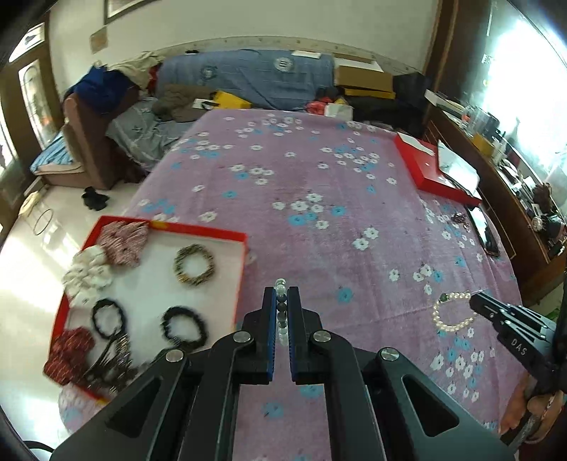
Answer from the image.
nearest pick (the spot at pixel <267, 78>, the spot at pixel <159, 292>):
spot at pixel <159, 292>
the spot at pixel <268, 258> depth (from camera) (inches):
12
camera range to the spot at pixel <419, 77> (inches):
37
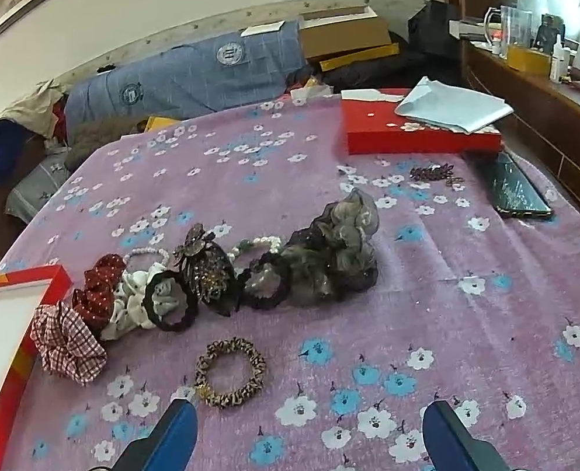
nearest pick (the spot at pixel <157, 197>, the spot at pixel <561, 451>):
spot at pixel <561, 451>
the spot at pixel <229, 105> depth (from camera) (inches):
65
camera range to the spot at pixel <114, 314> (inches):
12
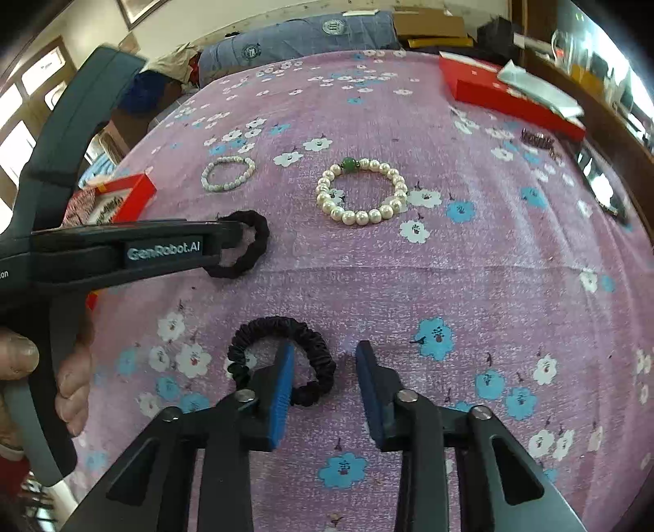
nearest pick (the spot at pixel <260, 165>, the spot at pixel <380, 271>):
spot at pixel <380, 271>
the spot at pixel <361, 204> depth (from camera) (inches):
7
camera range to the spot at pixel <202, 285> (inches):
6
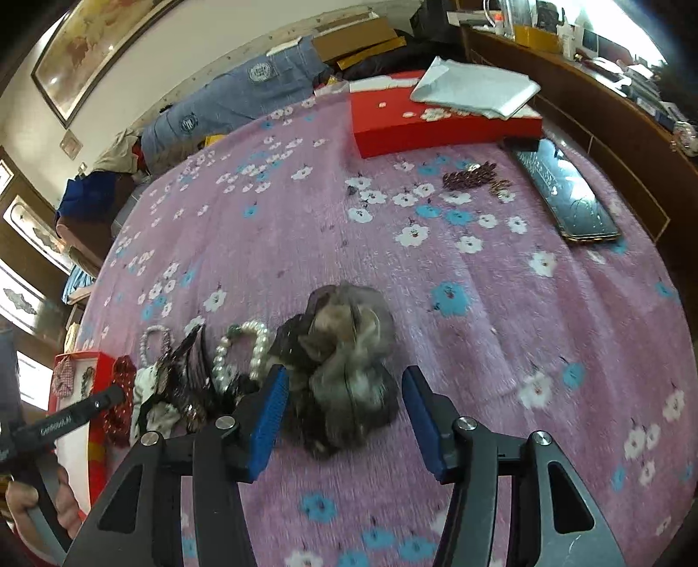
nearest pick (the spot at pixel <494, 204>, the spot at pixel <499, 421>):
spot at pixel <499, 421>
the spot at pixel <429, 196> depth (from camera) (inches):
9
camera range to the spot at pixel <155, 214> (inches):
17
